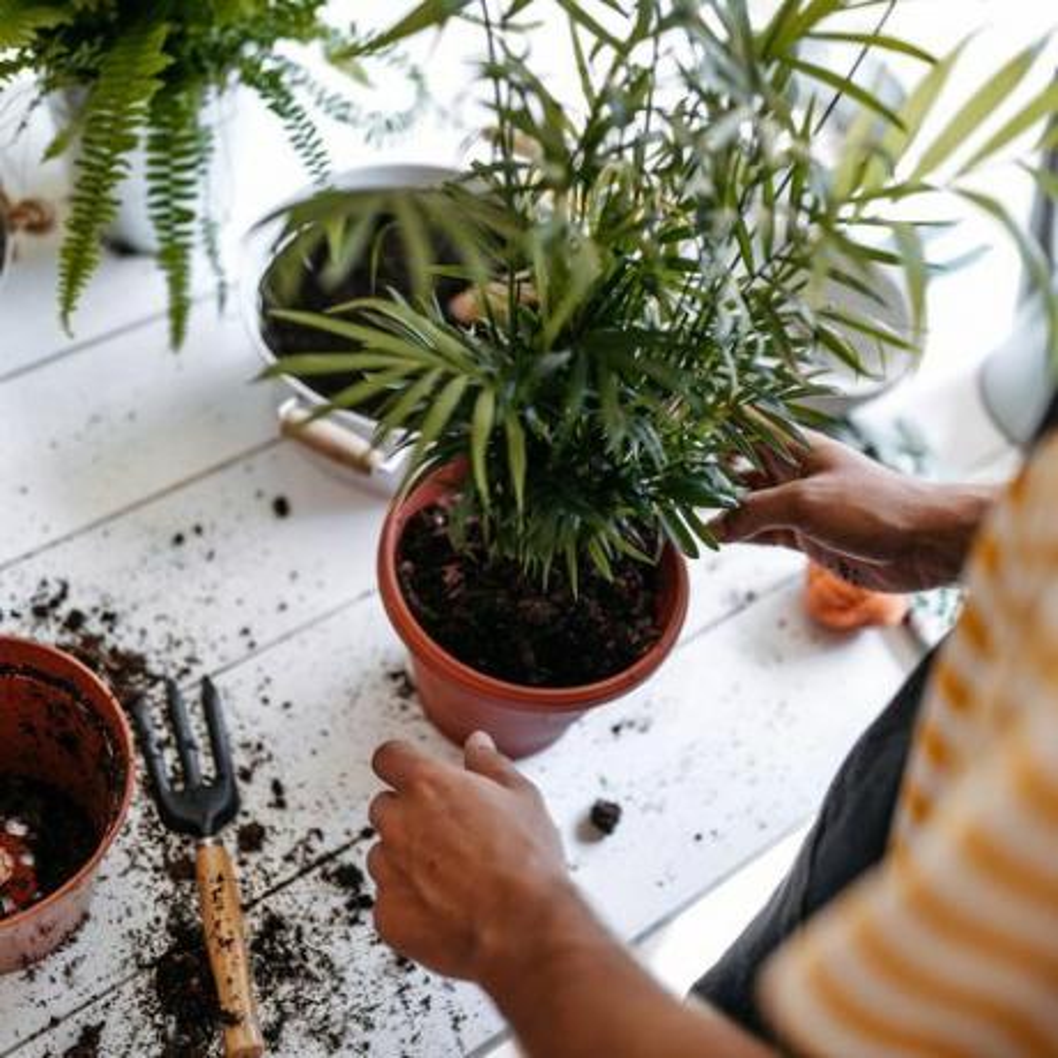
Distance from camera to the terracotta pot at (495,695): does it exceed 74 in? no
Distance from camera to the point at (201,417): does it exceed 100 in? no
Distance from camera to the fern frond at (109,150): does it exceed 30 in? yes
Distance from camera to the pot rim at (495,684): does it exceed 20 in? yes
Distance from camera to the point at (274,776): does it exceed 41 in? yes
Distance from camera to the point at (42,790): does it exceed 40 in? yes
